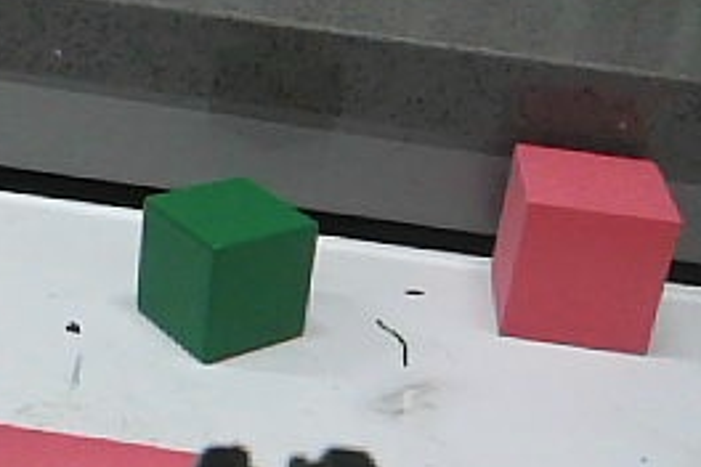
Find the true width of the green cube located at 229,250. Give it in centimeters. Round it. about 6 cm
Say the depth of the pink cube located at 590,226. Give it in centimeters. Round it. about 50 cm
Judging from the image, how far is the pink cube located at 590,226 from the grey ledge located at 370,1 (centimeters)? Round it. about 16 cm
